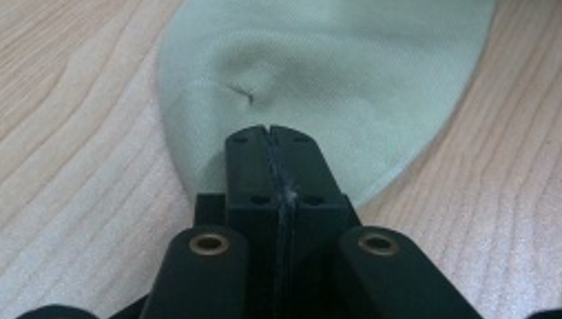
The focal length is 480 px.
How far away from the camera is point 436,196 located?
0.117m

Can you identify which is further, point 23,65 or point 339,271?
point 23,65

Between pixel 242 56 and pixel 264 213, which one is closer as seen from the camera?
pixel 264 213

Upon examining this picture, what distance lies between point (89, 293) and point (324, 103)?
0.221 ft

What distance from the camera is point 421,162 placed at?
0.377 ft

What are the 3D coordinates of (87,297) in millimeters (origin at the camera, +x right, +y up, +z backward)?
(-43, -30, -101)

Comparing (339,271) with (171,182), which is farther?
(171,182)

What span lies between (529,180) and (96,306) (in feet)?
0.339

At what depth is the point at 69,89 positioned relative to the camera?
125 mm

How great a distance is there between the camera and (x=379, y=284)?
0.065 meters

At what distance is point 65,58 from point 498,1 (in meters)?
0.125

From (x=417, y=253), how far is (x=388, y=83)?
51 mm

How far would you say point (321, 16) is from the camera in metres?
0.126

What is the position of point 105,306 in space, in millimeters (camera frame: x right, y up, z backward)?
(-38, -32, -101)

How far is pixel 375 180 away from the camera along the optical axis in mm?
102

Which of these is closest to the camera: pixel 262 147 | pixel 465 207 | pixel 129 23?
pixel 262 147

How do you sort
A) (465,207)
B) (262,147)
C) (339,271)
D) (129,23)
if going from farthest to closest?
1. (129,23)
2. (465,207)
3. (262,147)
4. (339,271)

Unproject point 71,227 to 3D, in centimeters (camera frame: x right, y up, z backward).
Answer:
(-4.9, -1.6, -10.8)

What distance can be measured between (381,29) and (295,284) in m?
0.073

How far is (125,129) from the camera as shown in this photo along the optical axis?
0.121m

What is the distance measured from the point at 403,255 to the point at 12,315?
0.083 m

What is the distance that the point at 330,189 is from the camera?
0.264ft

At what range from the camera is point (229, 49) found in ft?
0.369
